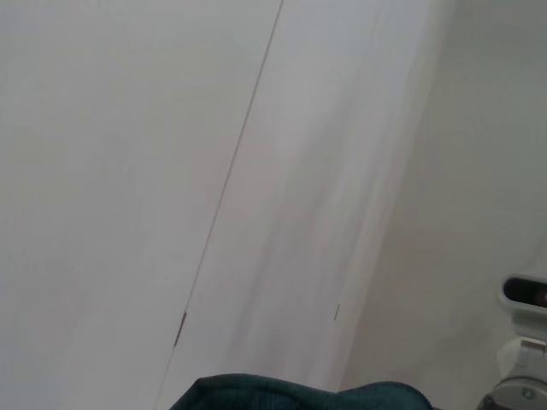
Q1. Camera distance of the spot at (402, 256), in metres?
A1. About 1.4m.

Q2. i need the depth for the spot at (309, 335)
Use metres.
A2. About 1.1m.

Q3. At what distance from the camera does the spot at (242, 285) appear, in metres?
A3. About 0.7m.

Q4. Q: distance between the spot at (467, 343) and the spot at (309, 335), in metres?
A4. About 0.5m.

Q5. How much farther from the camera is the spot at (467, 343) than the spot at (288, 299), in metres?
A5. About 0.5m.

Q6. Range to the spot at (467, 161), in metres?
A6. About 1.4m.

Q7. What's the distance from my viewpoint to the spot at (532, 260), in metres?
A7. About 1.3m.

